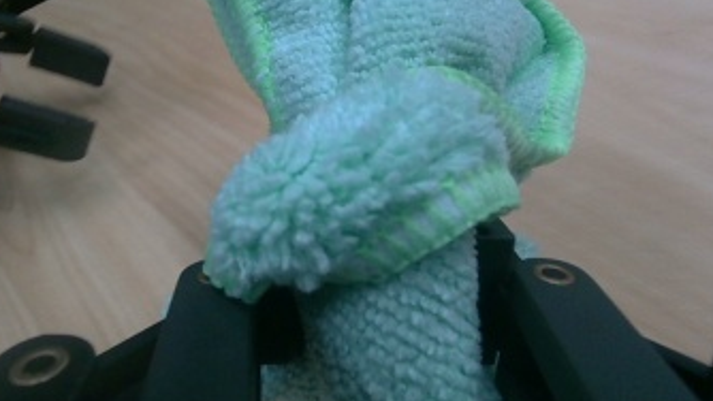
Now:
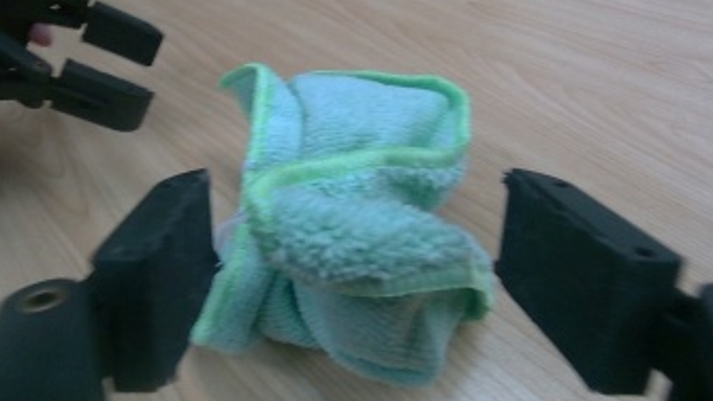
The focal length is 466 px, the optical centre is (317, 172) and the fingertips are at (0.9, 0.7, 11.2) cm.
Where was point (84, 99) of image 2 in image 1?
[23, 134]
